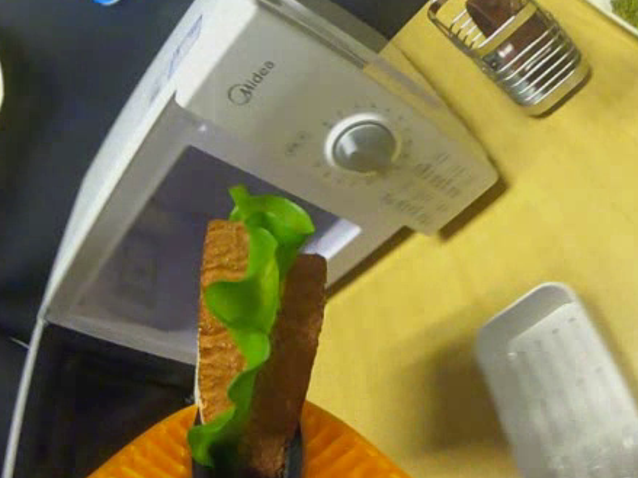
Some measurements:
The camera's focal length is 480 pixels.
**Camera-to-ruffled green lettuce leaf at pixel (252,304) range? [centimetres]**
Roughly 10.7 cm.

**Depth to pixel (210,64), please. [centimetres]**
Roughly 22.7 cm.

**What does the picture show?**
A gripper holds a toy-like sandwich with brown slices and a green lettuce leaf in front of a white Midea microwave, with a white tray and a wire basket on a yellowish wooden surface.

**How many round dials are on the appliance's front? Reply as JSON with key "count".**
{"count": 1}

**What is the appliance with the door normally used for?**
It is used for heating or cooking food quickly.

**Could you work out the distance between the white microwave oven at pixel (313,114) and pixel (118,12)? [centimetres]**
Roughly 42.8 cm.

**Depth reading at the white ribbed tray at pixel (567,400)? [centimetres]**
Roughly 24.5 cm.

